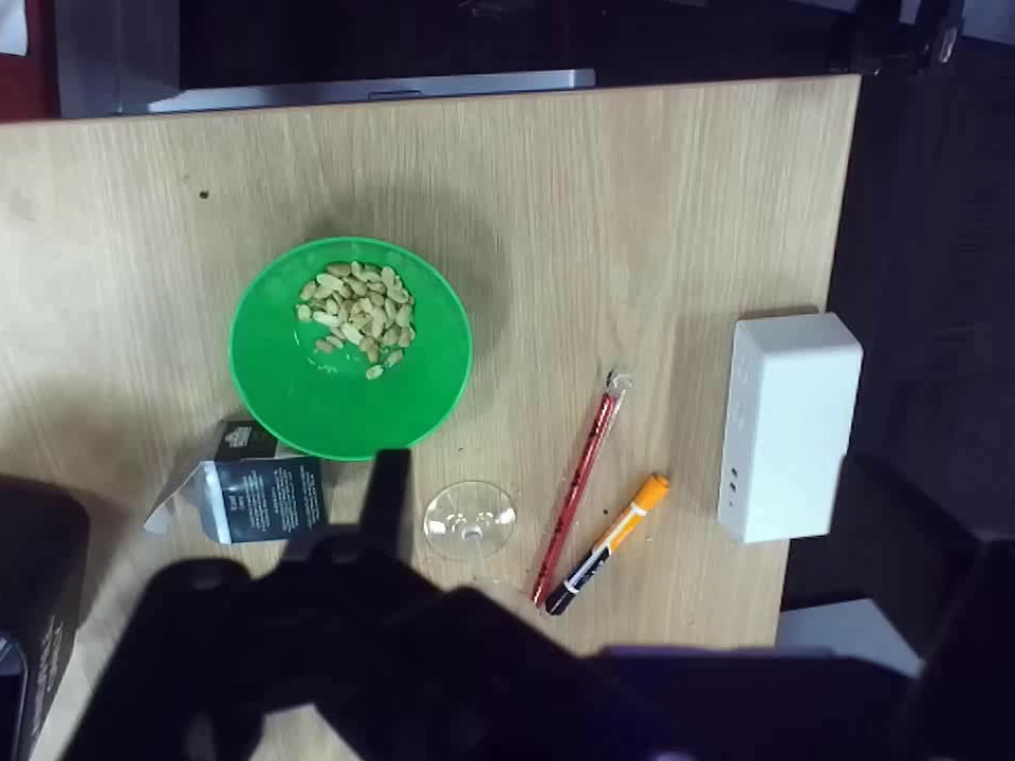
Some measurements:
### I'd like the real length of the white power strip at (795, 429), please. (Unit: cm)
It measures roughly 18.4 cm.

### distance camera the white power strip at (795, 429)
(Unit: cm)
It's 58.9 cm away.

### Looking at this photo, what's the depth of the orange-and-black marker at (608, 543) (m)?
Estimated at 0.680 m.

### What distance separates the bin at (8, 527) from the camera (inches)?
20.2 in or so.

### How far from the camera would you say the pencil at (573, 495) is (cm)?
I'd say 66.2 cm.

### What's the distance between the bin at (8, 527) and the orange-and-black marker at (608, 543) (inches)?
Roughly 18.0 in.

